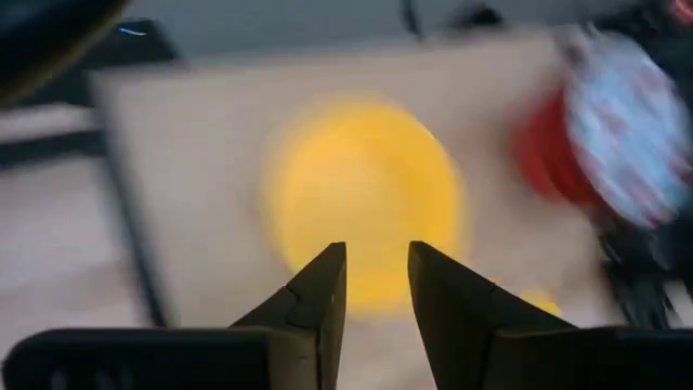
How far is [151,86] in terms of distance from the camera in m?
0.19

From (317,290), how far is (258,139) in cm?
15.4

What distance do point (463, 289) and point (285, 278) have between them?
0.15 m

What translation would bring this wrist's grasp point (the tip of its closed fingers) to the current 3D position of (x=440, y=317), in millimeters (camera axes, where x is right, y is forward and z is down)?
(11, -29, 9)

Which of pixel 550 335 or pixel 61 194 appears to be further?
pixel 61 194

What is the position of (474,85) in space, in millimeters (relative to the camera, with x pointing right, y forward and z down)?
(98, 272, -88)

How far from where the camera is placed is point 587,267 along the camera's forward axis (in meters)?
0.51

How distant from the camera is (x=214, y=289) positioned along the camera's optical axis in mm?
190

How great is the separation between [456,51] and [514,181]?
11.1 centimetres

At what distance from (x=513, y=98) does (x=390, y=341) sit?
0.27 metres

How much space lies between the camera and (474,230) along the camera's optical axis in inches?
10.13

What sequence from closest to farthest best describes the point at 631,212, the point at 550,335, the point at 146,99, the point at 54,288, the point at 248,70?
the point at 550,335 < the point at 146,99 < the point at 248,70 < the point at 631,212 < the point at 54,288

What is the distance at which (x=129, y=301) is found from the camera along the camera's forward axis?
300 mm

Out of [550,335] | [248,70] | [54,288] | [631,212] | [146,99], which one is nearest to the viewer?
[550,335]

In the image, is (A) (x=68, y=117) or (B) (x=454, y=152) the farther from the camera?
(A) (x=68, y=117)

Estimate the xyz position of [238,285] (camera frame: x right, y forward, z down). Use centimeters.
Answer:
(-6.1, 19.5, 4.8)

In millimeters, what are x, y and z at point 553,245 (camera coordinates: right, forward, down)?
(168, 285, 38)

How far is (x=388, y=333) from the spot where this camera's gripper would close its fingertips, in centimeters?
30.6

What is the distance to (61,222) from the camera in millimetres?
289

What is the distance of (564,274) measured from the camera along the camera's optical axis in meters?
0.49

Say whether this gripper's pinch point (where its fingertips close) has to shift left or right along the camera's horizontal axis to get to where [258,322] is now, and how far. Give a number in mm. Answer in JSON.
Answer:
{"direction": "left", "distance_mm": 26}

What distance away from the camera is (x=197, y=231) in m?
0.19

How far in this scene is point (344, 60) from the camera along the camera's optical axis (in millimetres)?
234

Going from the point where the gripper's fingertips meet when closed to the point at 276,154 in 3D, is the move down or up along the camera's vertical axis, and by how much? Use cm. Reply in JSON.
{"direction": "up", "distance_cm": 4.5}

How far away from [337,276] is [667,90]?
1.018 ft

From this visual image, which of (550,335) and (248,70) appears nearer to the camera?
(550,335)

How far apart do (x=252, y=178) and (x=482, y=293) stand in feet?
0.53
